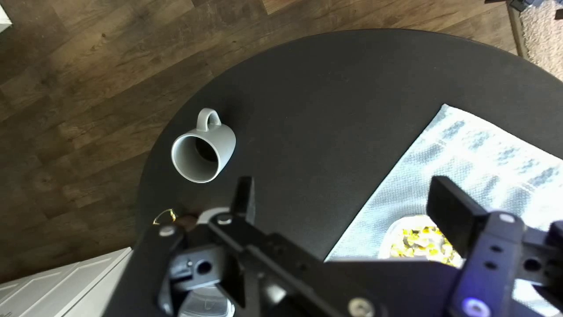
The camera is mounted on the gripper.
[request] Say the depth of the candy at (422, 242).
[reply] Approximately 0.61 m
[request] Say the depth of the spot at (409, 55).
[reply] Approximately 0.51 m
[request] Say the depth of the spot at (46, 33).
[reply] Approximately 1.50 m
